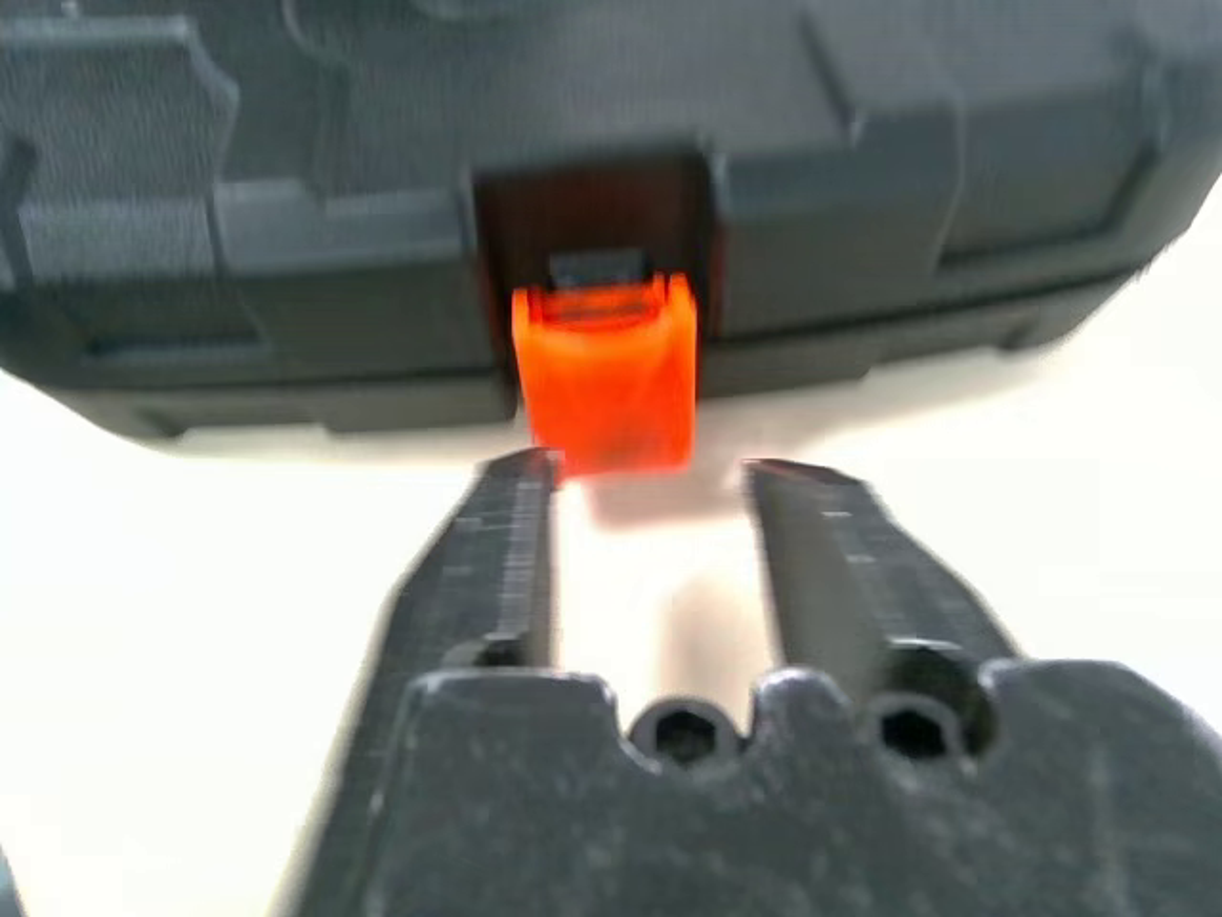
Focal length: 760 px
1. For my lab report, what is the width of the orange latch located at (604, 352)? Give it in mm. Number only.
27
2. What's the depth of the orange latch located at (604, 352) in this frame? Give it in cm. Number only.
11.2
